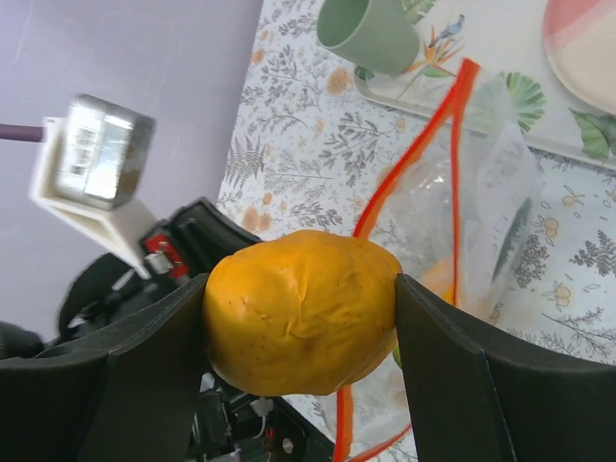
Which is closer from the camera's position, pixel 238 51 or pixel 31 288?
pixel 31 288

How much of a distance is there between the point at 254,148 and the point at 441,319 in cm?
60.4

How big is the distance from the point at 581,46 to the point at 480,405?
0.363 m

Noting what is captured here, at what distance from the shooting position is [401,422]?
16.18 inches

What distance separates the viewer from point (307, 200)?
553 mm

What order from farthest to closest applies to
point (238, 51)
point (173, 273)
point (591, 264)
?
point (238, 51) → point (591, 264) → point (173, 273)

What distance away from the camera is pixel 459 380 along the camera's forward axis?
0.275 feet

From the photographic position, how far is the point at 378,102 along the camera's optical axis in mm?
471

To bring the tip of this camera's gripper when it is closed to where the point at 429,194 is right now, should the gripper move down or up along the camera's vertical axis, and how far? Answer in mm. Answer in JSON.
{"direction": "up", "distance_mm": 39}

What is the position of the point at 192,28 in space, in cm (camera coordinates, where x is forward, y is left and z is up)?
(65.9, 20.3, 36.4)

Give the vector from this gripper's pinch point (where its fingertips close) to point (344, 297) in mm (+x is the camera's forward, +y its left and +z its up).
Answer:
(-32, -12, 0)

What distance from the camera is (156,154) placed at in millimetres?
675

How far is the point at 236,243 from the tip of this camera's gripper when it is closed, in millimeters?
46

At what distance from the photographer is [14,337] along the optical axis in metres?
0.153

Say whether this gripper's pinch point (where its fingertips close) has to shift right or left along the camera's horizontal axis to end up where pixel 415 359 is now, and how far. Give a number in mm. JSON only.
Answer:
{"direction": "right", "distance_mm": 35}

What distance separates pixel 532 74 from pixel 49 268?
0.713m

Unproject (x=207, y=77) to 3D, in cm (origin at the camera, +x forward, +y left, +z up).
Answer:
(69.7, 18.7, 29.3)

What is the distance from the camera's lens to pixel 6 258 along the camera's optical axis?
22.43 inches

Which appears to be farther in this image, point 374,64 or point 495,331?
point 374,64

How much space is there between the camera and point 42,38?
531 millimetres

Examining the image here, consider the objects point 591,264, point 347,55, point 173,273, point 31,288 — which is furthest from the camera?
point 31,288

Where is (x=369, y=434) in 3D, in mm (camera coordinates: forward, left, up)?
(441, -71, -234)

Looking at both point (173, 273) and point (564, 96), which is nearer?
point (173, 273)

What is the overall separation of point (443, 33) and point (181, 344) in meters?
0.442

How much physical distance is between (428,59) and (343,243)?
378mm

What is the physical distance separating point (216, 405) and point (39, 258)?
37.6cm

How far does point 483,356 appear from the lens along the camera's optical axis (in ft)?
0.238
